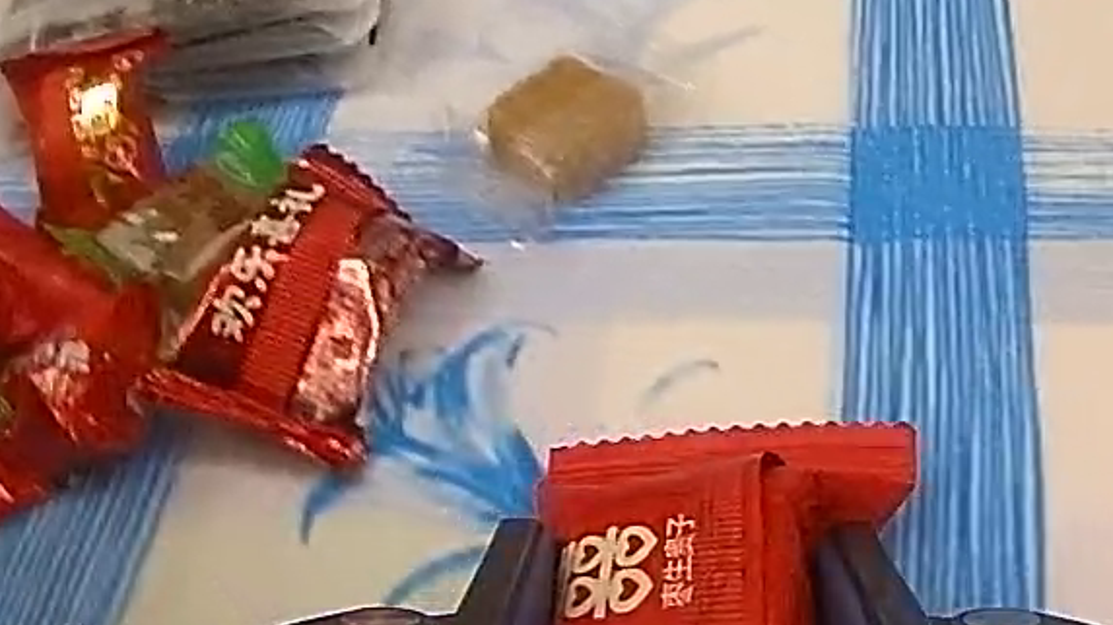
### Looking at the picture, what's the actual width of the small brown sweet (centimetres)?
2.5

